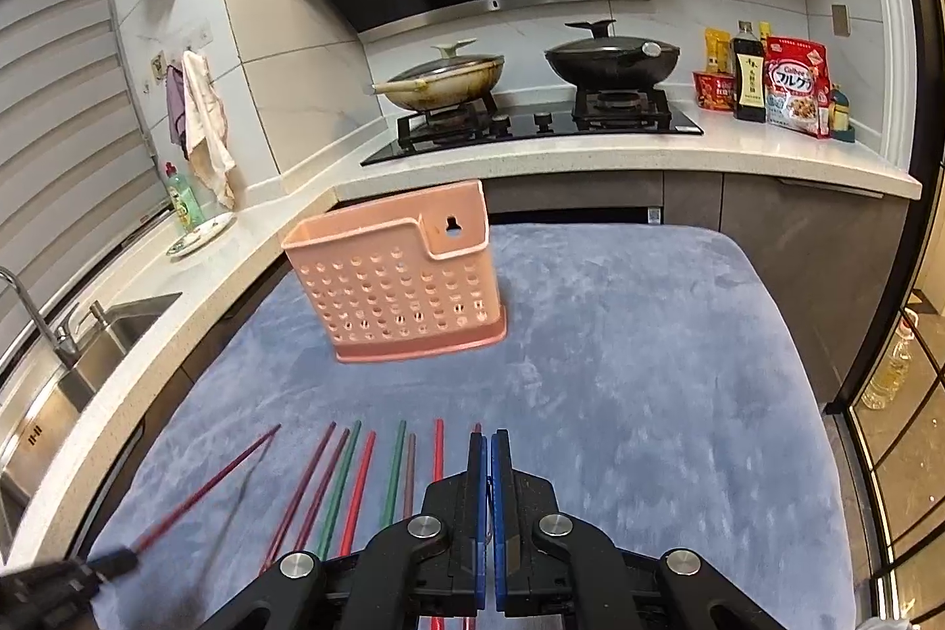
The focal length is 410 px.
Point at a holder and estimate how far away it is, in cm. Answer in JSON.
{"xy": [399, 282], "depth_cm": 35.4}
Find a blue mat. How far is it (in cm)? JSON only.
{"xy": [653, 377], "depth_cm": 33.6}
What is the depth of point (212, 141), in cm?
71.3
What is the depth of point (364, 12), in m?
0.88
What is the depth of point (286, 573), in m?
0.06
